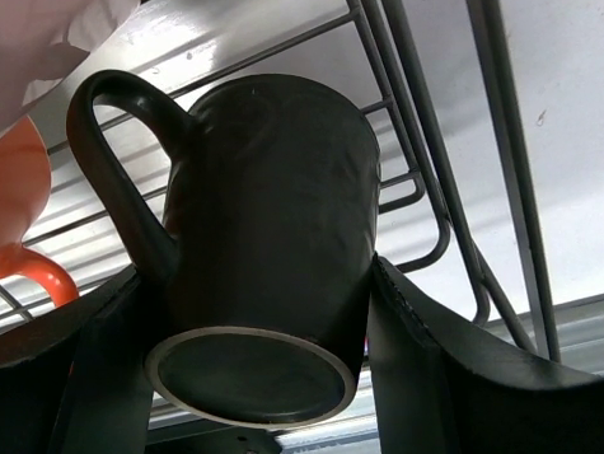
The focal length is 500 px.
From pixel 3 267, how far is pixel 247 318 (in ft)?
0.380

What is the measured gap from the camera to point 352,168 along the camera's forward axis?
0.133 metres

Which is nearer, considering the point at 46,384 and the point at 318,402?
the point at 46,384

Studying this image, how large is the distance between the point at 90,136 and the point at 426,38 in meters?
0.116

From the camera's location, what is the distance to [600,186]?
0.682 feet

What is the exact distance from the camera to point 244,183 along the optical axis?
120 mm

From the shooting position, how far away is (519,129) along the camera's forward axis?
6.6 centimetres

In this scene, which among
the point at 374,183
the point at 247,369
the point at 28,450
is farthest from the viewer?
the point at 374,183

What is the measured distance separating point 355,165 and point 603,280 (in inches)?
6.87

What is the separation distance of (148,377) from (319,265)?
0.157 ft

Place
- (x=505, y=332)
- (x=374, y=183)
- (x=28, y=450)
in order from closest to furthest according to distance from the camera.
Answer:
1. (x=28, y=450)
2. (x=374, y=183)
3. (x=505, y=332)

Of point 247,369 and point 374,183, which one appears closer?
point 247,369

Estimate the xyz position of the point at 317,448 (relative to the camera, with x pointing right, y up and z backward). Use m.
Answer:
(0.010, -0.151, -0.347)

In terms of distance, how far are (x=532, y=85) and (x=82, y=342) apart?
0.171 m

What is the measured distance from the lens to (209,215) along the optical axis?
117 millimetres

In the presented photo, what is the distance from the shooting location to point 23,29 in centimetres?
7.1

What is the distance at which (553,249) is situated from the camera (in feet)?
0.758

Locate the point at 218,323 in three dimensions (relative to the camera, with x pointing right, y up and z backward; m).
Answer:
(-0.017, -0.020, -0.102)

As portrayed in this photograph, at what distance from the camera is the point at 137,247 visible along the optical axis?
114 millimetres

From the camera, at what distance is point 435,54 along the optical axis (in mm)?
174

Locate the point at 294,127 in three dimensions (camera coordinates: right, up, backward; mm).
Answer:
(-2, 26, -130)

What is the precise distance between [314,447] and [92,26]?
0.320m

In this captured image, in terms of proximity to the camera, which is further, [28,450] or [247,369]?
[247,369]
